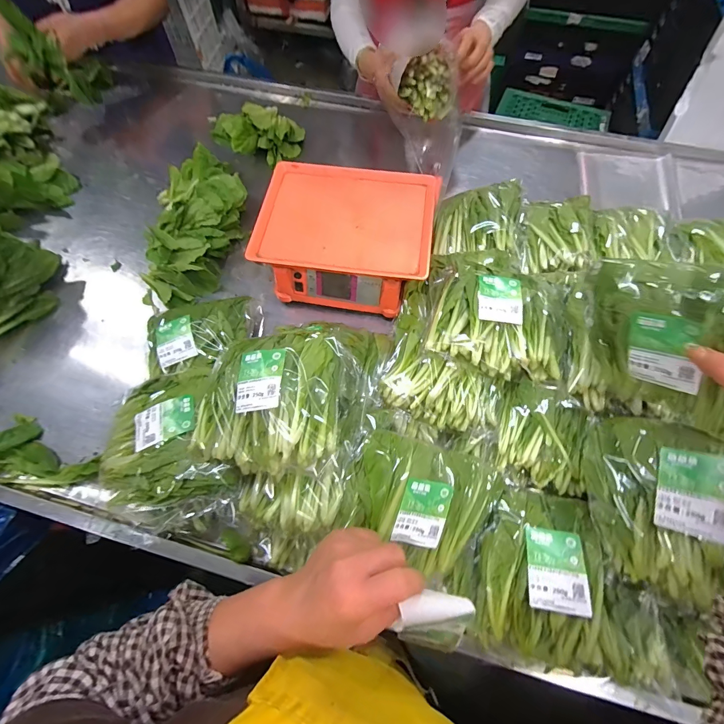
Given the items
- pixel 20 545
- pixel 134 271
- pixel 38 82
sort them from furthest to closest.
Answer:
pixel 38 82
pixel 134 271
pixel 20 545

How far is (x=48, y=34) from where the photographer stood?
76.4cm

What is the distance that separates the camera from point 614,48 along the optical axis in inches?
47.14

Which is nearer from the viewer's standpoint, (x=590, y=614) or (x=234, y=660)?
(x=234, y=660)

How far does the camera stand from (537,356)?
46.4cm

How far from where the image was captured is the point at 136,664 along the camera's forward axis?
0.274 m

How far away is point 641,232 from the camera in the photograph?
63.4 centimetres

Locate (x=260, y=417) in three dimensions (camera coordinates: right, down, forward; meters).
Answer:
(-0.118, 0.065, 0.403)

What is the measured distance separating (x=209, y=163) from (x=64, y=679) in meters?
0.798

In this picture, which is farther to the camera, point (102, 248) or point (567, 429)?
point (102, 248)

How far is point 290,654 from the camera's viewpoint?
0.924 ft

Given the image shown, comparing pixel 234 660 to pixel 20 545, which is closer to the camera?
pixel 234 660

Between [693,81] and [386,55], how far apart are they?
30.53 inches

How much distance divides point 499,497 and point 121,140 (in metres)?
1.310

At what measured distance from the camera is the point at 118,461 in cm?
45.0

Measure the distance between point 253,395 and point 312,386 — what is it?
7.0cm

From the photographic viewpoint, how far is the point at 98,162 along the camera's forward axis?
2.689 feet

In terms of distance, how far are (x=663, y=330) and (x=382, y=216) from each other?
0.438 m

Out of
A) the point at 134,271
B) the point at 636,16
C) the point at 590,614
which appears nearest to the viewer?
the point at 590,614

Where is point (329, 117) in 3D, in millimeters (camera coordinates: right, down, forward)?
(-90, -671, 953)

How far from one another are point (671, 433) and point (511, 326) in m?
0.208

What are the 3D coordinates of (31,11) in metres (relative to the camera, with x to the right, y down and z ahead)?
(-0.839, -0.888, 0.880)

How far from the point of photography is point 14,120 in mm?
783
